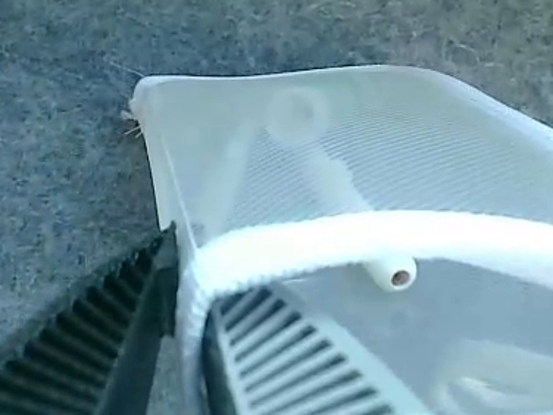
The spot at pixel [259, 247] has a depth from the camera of 0.110 m.
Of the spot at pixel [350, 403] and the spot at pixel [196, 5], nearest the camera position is the spot at pixel [350, 403].
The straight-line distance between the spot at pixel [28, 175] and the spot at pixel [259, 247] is 0.199 m.
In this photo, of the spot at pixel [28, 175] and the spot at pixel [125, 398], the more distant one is the spot at pixel [28, 175].
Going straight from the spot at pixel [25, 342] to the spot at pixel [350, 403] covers 0.047 m.
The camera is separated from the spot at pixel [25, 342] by 0.097 m.
